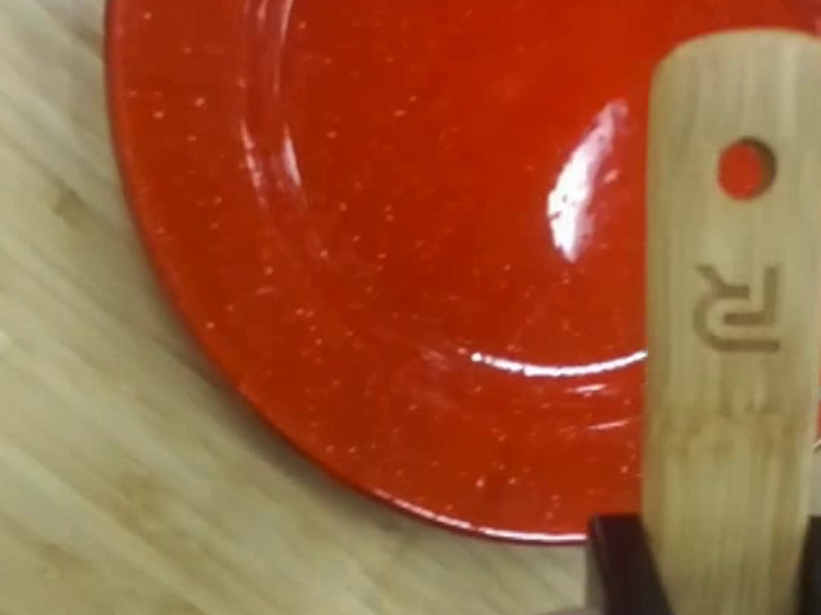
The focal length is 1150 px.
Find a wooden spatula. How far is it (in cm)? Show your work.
Pixel: (749, 85)
Opposite edges: (645, 402), (816, 410)
Apparent size = √((816 − 645)² + (410 − 402)²) = 171 px
Real size ≈ 2.3 cm
Depth = focal length × real size / apparent size = 1150 × 2.3 / 171 = 15.5 cm
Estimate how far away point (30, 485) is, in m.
0.317
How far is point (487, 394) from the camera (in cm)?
34.5
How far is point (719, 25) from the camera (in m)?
0.354
